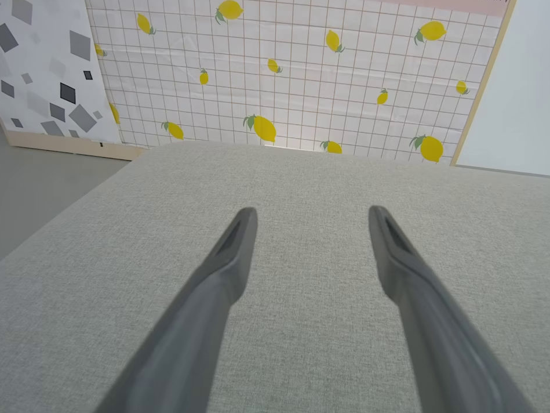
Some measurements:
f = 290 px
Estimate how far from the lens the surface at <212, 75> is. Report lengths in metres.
around 0.960 metres
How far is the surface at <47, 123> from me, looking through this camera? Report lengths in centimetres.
around 120.4 centimetres
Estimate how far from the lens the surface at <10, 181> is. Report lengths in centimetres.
around 113.5 centimetres
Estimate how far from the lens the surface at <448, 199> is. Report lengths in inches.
around 14.7 inches
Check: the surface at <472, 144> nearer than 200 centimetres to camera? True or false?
true
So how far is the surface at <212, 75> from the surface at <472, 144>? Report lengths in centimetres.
around 102.8 centimetres
